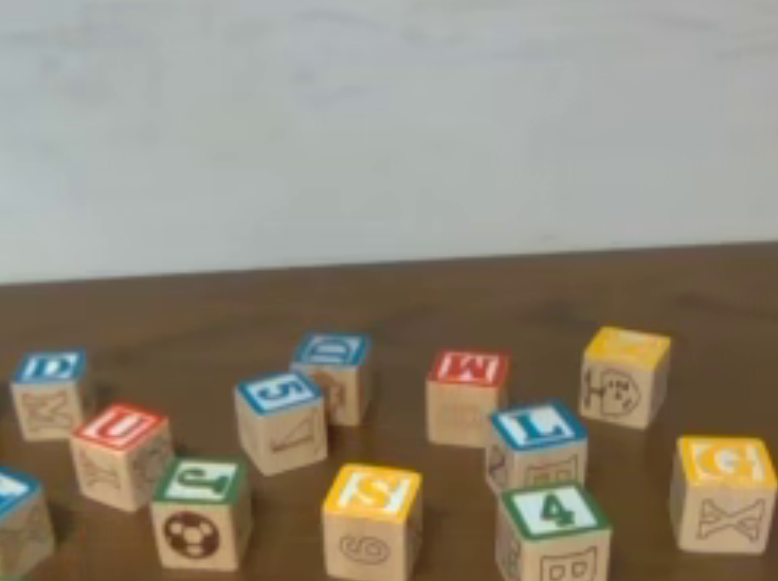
Question: Which way should the gripper drift, left or right, to steer clear of the cube seen at (722, 480)?
Answer: left

Question: Between saying the cube seen at (722, 480) is on the photo's right and saying it is on the photo's left, which is the mistake, the second or the first?
Answer: the second

